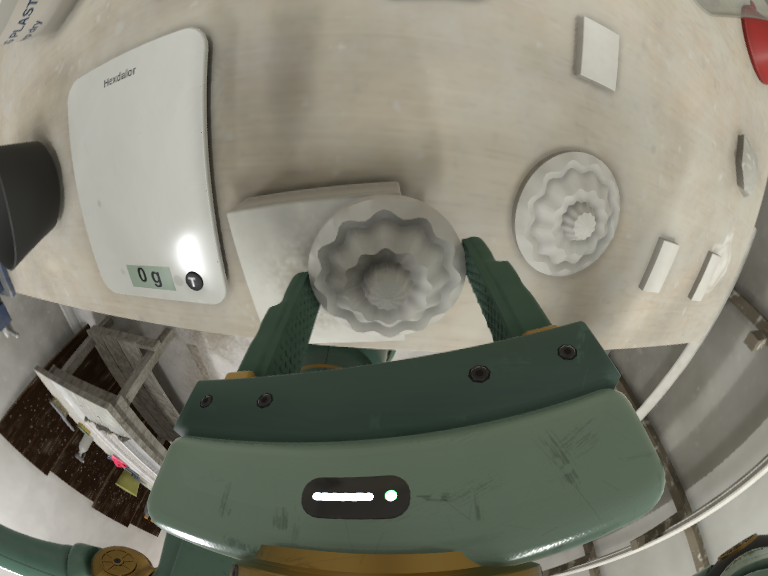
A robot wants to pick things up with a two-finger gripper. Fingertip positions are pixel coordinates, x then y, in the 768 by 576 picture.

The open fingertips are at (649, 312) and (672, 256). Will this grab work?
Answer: No

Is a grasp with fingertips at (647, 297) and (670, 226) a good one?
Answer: Yes

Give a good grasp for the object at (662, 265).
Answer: [[632, 274], [679, 254]]

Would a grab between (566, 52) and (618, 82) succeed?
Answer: Yes

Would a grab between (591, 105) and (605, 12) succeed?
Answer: Yes

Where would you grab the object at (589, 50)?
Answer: [[564, 40], [622, 68]]

